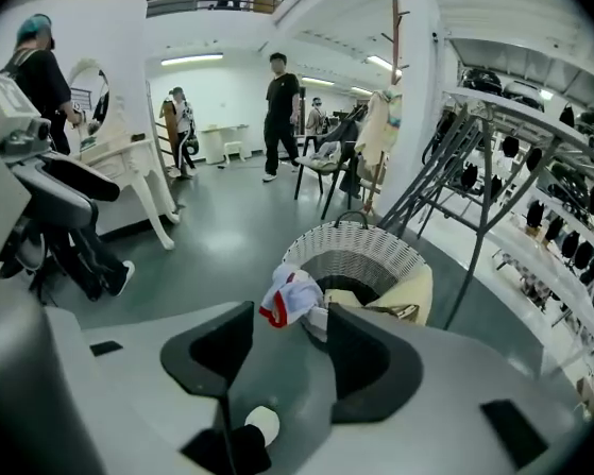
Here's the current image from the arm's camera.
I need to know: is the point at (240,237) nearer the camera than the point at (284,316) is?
No

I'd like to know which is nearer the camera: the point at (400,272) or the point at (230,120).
The point at (400,272)

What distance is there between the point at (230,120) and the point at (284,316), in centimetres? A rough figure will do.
415 cm

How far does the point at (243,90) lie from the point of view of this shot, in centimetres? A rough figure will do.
272 cm

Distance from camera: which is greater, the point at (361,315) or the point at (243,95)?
The point at (243,95)

